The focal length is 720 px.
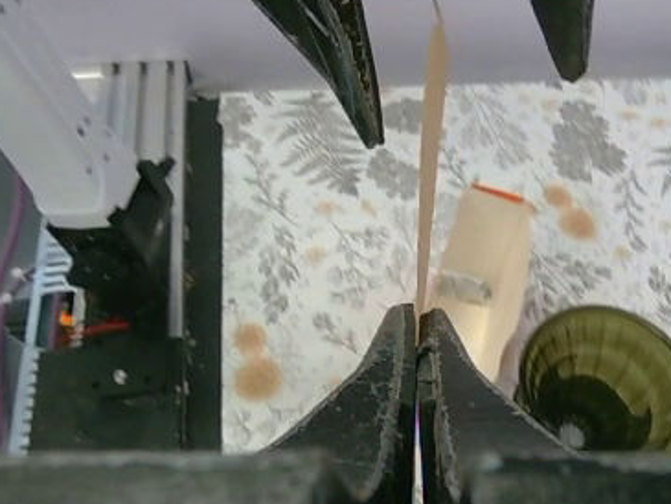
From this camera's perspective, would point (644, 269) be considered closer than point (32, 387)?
No

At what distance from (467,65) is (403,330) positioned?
0.808 m

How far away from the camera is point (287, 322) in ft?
2.162

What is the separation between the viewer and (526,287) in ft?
2.221

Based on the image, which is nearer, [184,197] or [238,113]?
[184,197]

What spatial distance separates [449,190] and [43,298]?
1.307 ft

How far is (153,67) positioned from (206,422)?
17.23 inches

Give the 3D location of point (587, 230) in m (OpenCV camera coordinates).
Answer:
(0.259, -0.022, 0.717)

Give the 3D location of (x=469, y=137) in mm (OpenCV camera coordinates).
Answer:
(150, -128, 792)

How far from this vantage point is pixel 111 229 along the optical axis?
0.534 metres

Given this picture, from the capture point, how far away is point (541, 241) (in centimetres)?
70.9

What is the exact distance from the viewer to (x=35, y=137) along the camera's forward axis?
0.476m

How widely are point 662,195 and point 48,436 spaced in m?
0.629

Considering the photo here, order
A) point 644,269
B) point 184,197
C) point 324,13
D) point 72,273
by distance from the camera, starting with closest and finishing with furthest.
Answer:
1. point 324,13
2. point 72,273
3. point 644,269
4. point 184,197

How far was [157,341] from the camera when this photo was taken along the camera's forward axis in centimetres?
63.6

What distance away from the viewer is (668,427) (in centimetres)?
39.6

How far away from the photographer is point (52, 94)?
46.7 centimetres

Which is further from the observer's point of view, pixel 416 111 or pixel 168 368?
pixel 416 111

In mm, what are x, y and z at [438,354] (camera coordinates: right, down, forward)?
(17, 16, 115)

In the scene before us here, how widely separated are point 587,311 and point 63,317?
45.7 centimetres

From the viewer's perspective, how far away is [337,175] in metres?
0.760

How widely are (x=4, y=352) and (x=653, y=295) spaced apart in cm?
58.7

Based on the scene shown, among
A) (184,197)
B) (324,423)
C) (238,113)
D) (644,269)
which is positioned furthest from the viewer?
(238,113)
